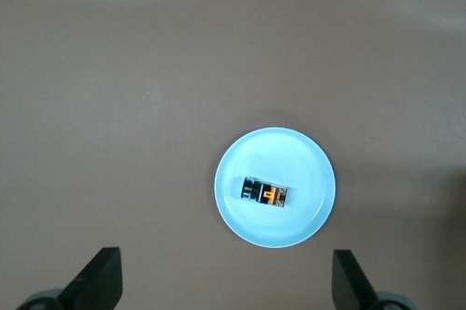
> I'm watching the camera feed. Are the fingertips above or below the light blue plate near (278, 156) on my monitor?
below
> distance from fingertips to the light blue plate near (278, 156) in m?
0.409 meters
